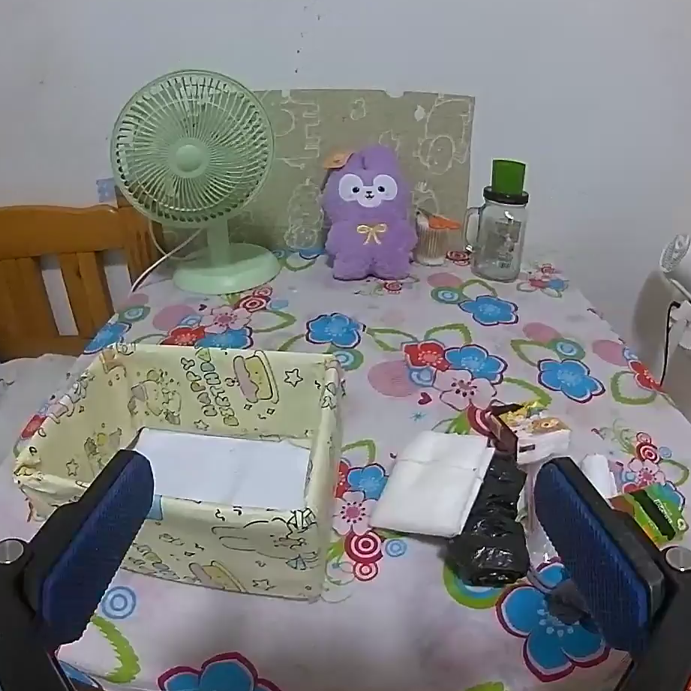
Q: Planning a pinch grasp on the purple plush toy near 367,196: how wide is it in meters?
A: around 0.134 m
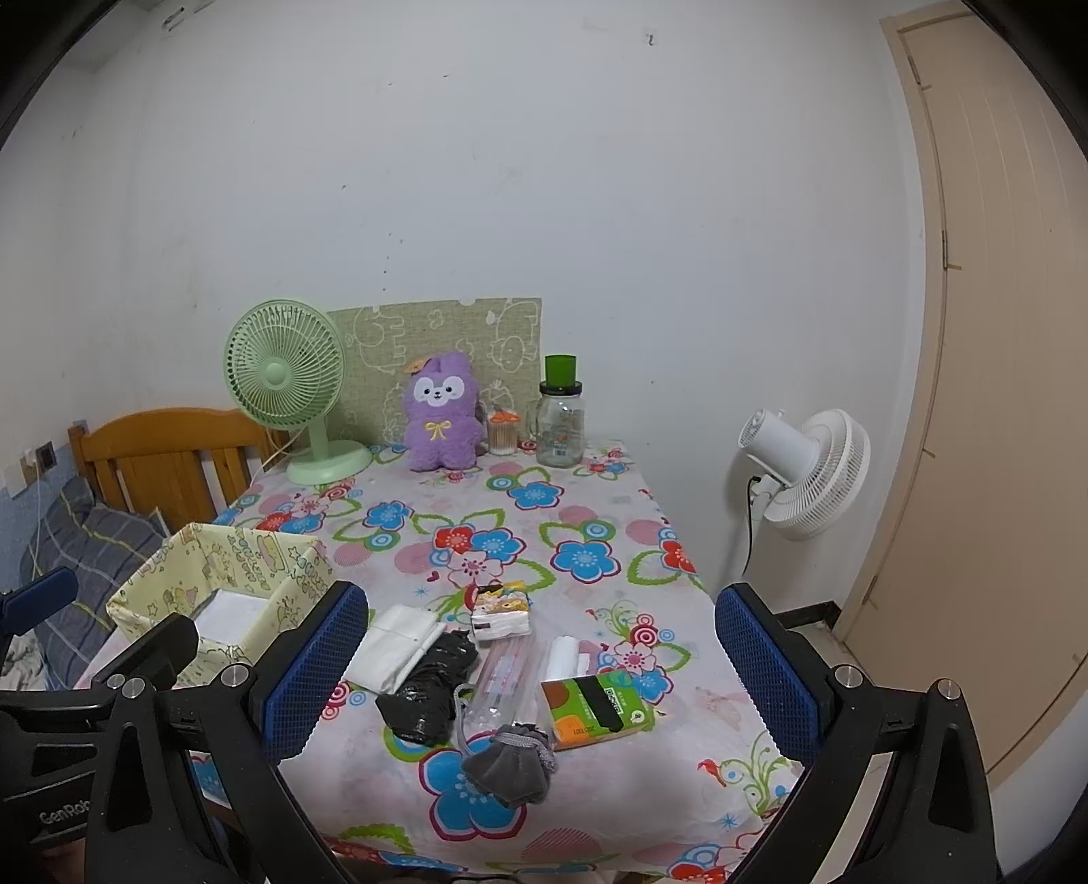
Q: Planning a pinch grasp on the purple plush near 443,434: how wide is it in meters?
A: around 0.128 m
